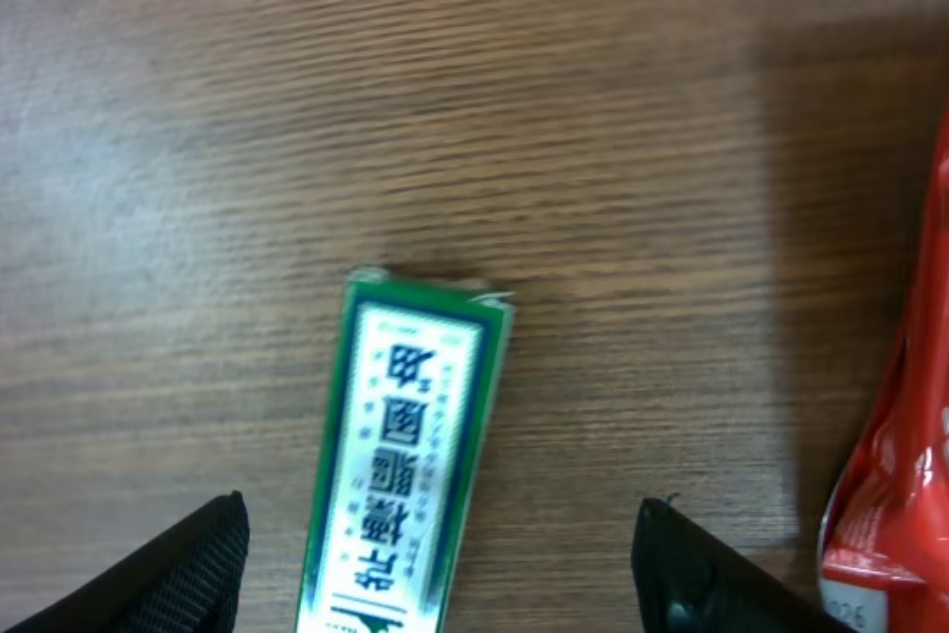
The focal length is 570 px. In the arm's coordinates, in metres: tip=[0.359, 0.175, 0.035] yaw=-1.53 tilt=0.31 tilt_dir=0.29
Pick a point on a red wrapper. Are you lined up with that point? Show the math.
Red wrapper: at (898, 533)
Going straight down, the gripper lands at: (444, 486)
Error right in the image ≈ 0.093 m
Error up in the image ≈ -0.012 m
Image right, in the arm's axes = (cos(yaw), sin(yaw)) = (cos(-1.53), sin(-1.53)) = (0.041, -0.999)
Image up, in the arm's axes = (-sin(yaw), cos(yaw)) = (0.999, 0.041)
Move = error right · image right + error up · image up = 0.093 · (0.041, -0.999) + (-0.012) · (0.999, 0.041) = (-0.008, -0.093) m
Goal = tip + move = (0.359, 0.175) + (-0.008, -0.093) = (0.351, 0.082) m
Distance to move = √((-0.008)² + (-0.093)²) = 0.093 m
Lined up (within 0.02 m)? 0.093 ≥ 0.02, so no
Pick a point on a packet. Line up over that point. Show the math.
Packet: at (422, 341)
Going straight down, the gripper lands at: (444, 486)
Error right in the image ≈ -0.004 m
Error up in the image ≈ 0.028 m
Image right, in the arm's axes = (cos(yaw), sin(yaw)) = (cos(-1.53), sin(-1.53)) = (0.041, -0.999)
Image up, in the arm's axes = (-sin(yaw), cos(yaw)) = (0.999, 0.041)
Move = error right · image right + error up · image up = -0.004 · (0.041, -0.999) + 0.028 · (0.999, 0.041) = (0.028, 0.005) m
Goal = tip + move = (0.359, 0.175) + (0.028, 0.005) = (0.387, 0.180) m
Distance to move = √(0.028² + 0.005²) = 0.028 m
Lined up before moving (within 0.02 m)? 0.028 ≥ 0.02, so no
